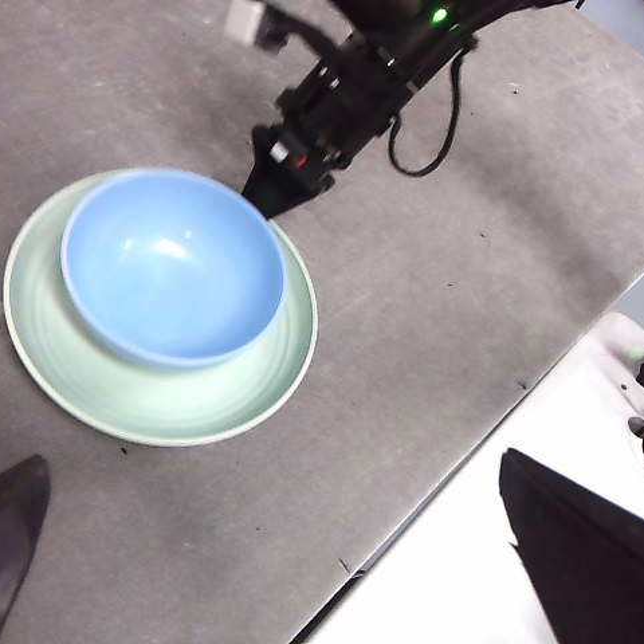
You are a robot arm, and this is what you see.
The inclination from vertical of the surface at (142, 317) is 80 degrees.
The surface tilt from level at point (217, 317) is 18 degrees.
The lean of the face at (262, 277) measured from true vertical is 44 degrees.
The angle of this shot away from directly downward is 37 degrees.
